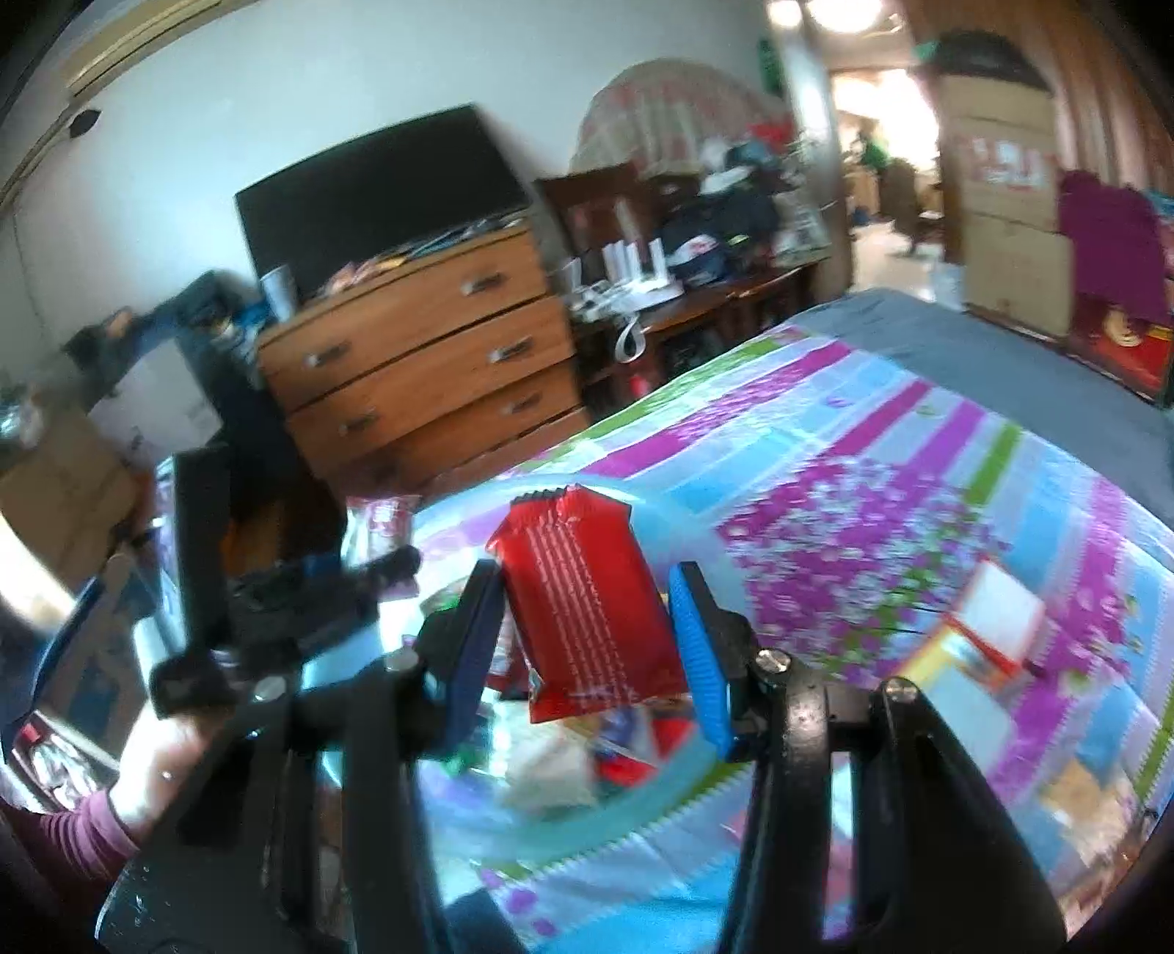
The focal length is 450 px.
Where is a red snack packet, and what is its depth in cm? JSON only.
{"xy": [585, 601], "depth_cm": 10.9}
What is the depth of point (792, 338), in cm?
84.3
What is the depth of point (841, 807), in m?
0.183
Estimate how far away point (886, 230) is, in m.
3.406
